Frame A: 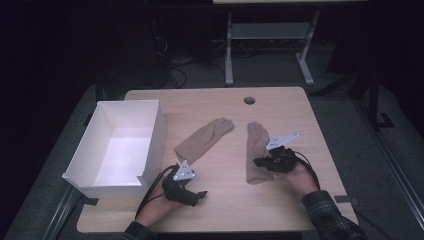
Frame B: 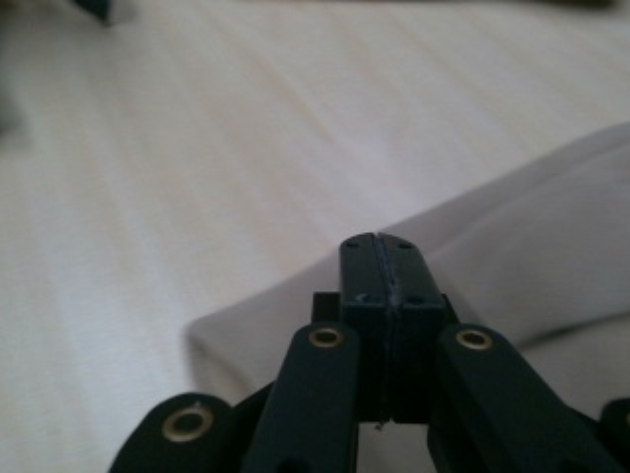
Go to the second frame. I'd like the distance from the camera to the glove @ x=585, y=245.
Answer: It's 124 mm away.
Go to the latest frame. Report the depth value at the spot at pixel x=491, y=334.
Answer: Its depth is about 70 mm.
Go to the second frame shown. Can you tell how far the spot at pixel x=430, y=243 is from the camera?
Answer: It's roughly 140 mm from the lens.
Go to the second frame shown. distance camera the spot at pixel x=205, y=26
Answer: Depth: 218 mm.
